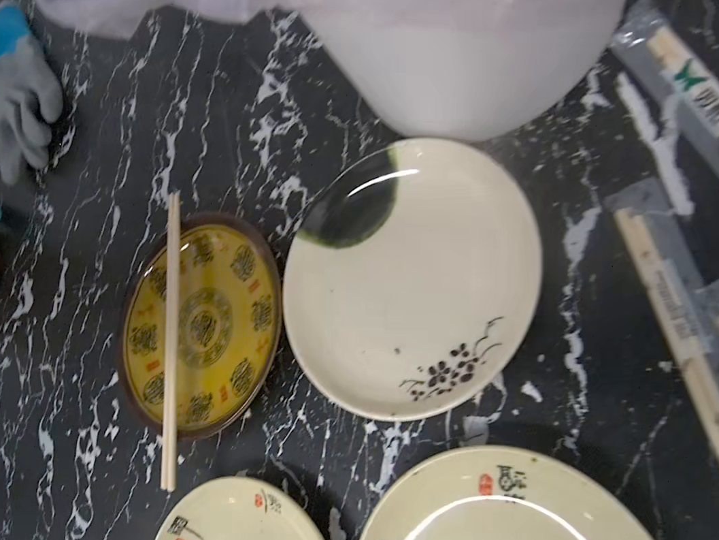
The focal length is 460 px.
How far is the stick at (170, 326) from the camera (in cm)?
30.4
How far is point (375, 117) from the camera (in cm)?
30.1
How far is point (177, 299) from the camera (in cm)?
32.3
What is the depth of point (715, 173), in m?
0.214
